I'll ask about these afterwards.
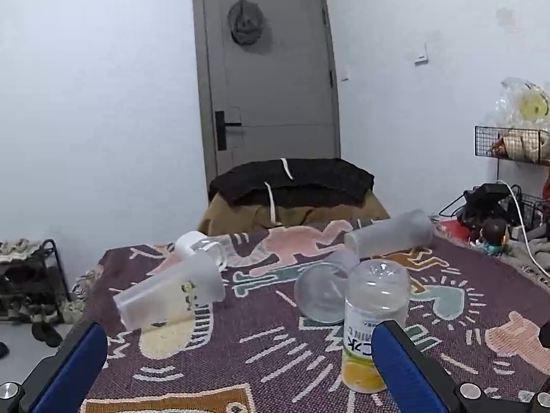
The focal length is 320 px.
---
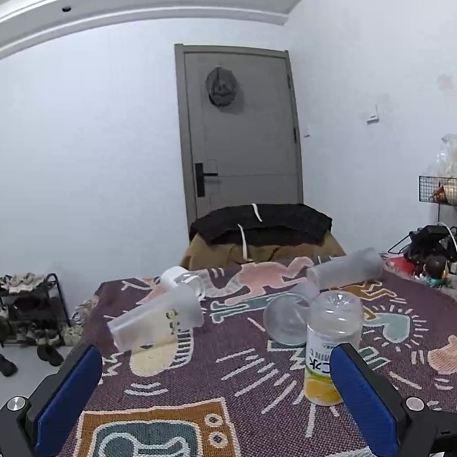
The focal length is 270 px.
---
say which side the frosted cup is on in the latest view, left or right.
left
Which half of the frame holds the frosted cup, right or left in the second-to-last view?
left
